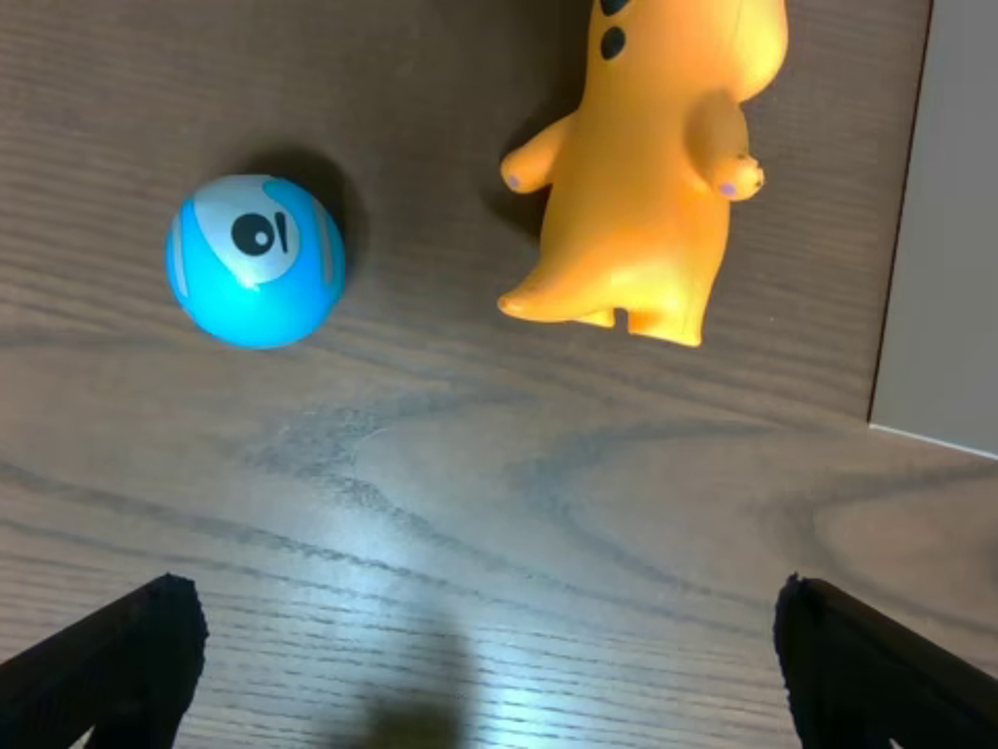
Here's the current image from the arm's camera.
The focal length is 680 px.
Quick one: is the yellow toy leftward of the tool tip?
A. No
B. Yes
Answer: A. No
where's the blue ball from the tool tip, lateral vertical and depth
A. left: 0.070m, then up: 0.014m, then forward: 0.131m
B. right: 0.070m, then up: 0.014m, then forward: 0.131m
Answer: A. left: 0.070m, then up: 0.014m, then forward: 0.131m
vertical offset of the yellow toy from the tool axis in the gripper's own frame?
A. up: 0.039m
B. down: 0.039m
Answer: A. up: 0.039m
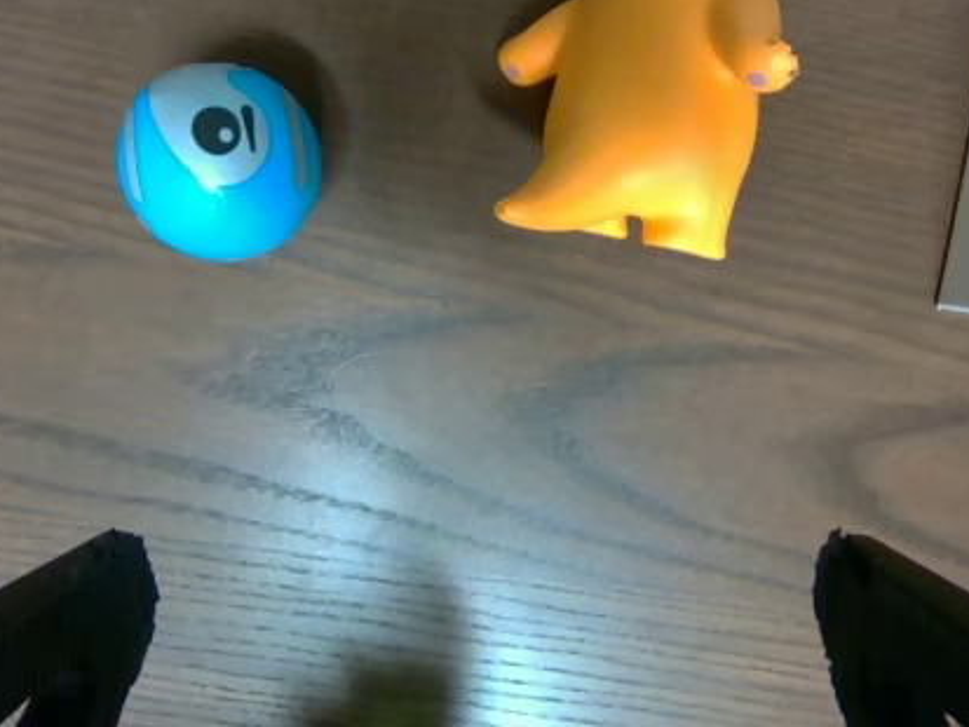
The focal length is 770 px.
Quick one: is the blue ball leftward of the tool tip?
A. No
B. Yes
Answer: B. Yes
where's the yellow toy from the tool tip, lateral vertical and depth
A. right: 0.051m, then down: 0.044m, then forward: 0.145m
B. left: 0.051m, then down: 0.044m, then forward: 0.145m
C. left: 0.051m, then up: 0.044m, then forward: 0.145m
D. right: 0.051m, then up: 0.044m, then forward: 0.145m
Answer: D. right: 0.051m, then up: 0.044m, then forward: 0.145m
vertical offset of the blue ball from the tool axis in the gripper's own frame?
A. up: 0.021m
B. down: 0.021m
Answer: A. up: 0.021m
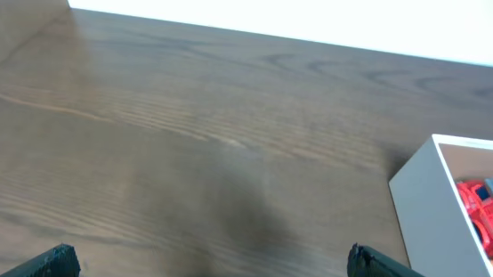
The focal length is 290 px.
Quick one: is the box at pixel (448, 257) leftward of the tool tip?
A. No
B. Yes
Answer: A. No
